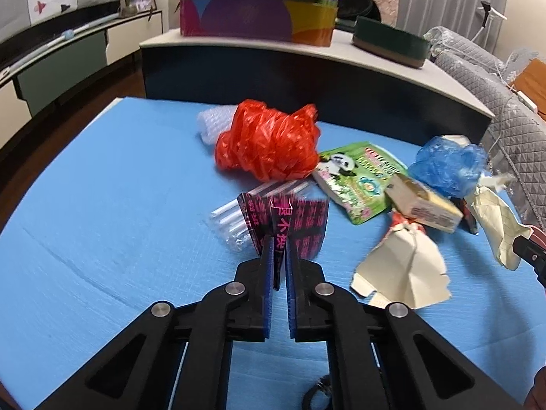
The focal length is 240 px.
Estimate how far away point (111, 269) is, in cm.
14.7
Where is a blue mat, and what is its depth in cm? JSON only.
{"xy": [87, 201], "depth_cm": 18.5}
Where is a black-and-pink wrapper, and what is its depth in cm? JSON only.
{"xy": [284, 219], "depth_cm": 12.0}
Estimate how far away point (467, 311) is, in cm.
14.6
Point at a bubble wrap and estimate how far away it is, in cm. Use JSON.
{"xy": [211, 127], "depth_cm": 25.0}
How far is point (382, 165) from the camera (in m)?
0.265
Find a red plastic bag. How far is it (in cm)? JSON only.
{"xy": [269, 147], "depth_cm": 19.0}
